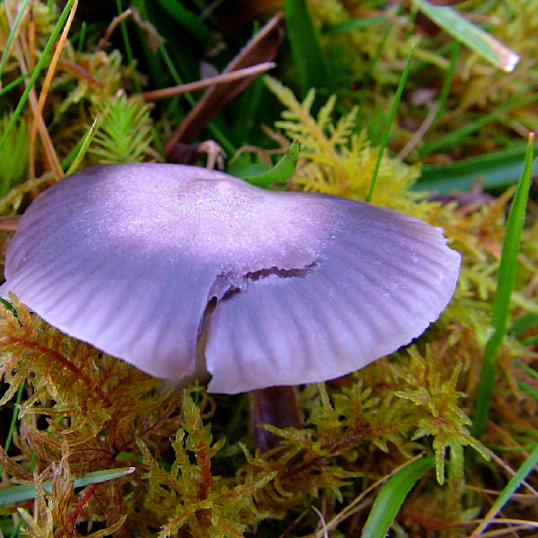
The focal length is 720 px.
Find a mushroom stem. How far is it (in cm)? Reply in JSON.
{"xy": [273, 413], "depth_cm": 7.7}
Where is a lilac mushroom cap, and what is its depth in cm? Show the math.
Location: (229, 264)
Endpoints: (7, 253), (448, 296)
Size in the image = sqrt((448 - 7)^2 + (296 - 253)^2) = 443 px
Real size: about 4.0 cm
Distance = focal length * real size / size in the image = 720 * 4.0 / 443 = 6.5 cm
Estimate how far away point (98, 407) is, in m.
0.069
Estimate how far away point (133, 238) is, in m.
0.066
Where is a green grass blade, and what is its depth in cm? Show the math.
Location: (389, 122)
Endpoints: (368, 201), (414, 45)
Size in the image = sqrt((414 - 368)^2 + (201 - 45)^2) = 163 px
Real size: about 1.8 cm
Distance = focal length * real size / size in the image = 720 * 1.8 / 163 = 8.0 cm
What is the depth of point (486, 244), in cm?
9.5
